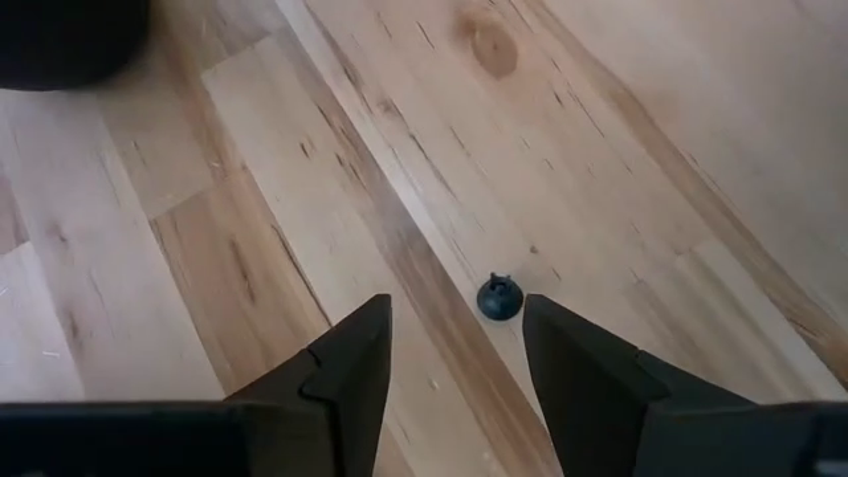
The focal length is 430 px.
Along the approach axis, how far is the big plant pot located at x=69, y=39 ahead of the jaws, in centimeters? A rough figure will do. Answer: 7 centimeters
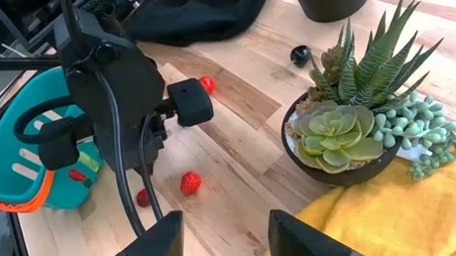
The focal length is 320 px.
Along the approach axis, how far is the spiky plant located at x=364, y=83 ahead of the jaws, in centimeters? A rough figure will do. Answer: 17 centimeters
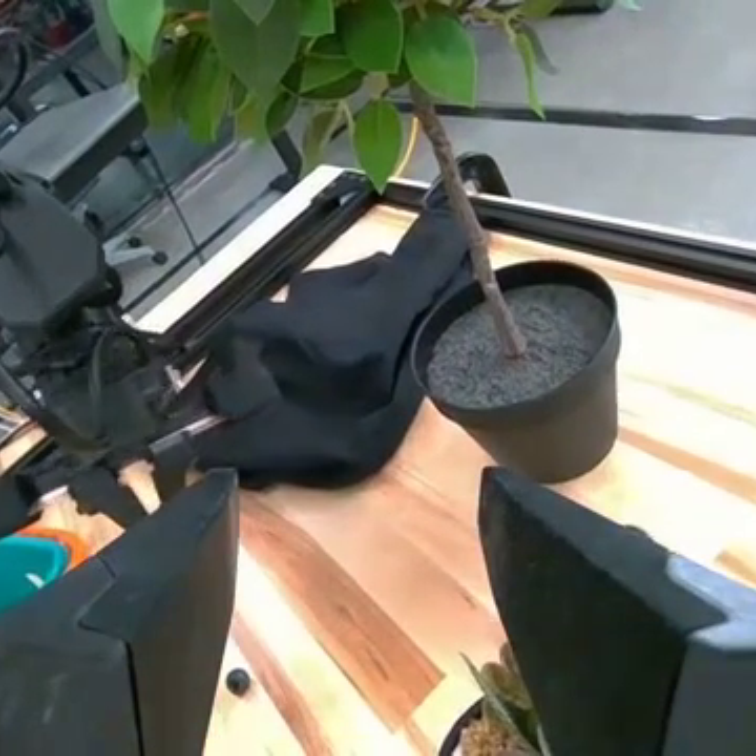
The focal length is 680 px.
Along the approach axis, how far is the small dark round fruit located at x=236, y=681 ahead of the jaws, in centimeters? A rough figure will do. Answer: 25 centimeters
